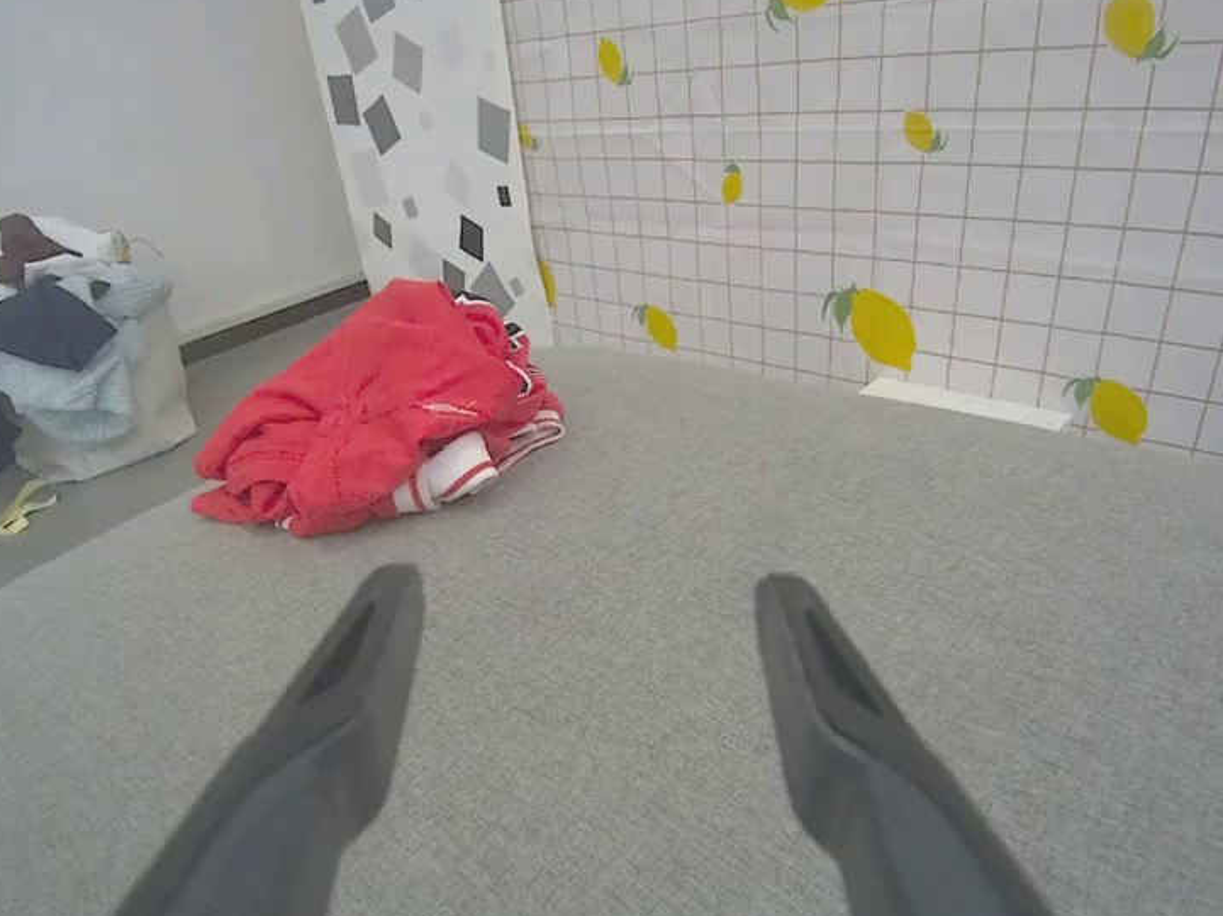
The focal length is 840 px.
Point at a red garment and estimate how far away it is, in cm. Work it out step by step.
Pixel: (418, 377)
Opposite edges: (255, 523), (504, 327)
Span in pixels = √((504 − 255)² + (523 − 327)²) = 317 px
Actual span ≈ 16.5 cm
Distance = focal length × actual span / span in pixels = 840 × 16.5 / 317 = 43.7 cm
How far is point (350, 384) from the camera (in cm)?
42.7
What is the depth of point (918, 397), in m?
0.950
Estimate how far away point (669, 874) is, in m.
0.227
